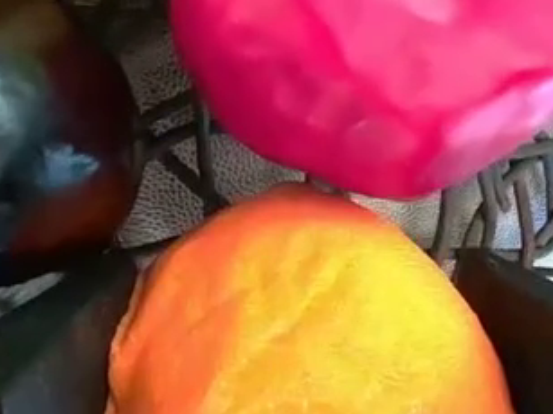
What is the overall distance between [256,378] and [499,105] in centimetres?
5.0

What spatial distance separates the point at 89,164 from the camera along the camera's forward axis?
0.08 metres

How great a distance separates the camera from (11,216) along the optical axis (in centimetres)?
7.5

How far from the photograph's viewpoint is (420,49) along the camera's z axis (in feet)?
0.26

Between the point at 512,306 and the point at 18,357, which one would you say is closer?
the point at 18,357

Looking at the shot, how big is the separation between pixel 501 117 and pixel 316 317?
3.9cm

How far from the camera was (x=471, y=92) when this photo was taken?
3.24 inches

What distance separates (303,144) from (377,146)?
0.037 ft

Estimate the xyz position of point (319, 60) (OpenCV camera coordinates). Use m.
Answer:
(0.006, -0.020, 0.077)

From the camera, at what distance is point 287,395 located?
68 millimetres

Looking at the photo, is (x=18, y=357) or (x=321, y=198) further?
(x=321, y=198)

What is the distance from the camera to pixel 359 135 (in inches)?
3.29

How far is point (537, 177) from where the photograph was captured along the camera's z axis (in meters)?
0.16

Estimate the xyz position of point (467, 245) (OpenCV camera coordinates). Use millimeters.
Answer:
(50, 10, 158)

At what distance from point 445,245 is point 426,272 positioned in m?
0.08

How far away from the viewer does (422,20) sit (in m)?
0.08

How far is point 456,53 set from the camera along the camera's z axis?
0.267ft

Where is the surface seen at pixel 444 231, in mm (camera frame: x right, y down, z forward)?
(44, 6, 157)

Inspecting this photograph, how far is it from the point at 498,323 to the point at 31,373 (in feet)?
0.22
